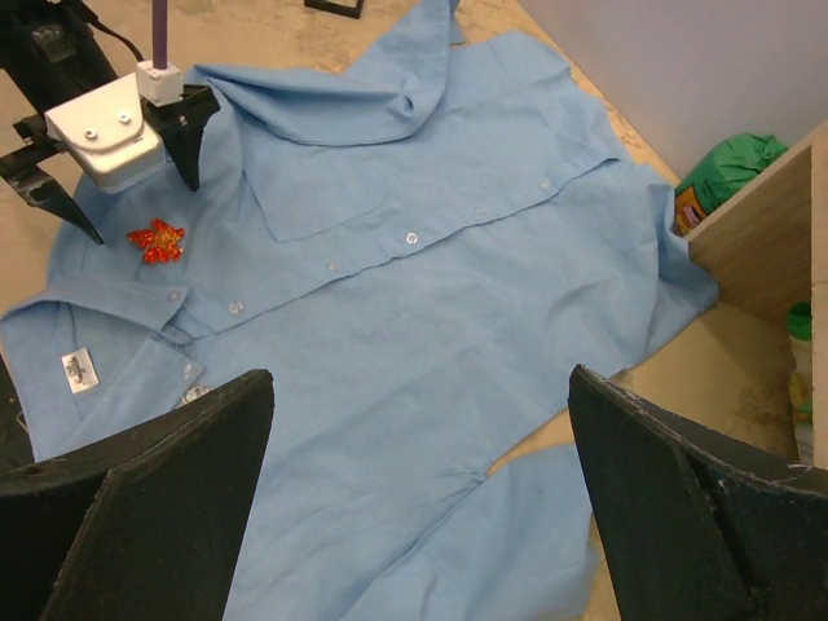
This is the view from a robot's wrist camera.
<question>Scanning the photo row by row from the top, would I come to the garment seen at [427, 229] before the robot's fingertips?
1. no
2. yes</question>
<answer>2</answer>
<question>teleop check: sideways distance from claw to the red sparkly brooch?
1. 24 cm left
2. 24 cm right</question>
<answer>1</answer>
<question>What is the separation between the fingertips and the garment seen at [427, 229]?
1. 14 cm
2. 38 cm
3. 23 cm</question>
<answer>2</answer>
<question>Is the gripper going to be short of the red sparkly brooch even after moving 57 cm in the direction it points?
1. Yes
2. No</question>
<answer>2</answer>
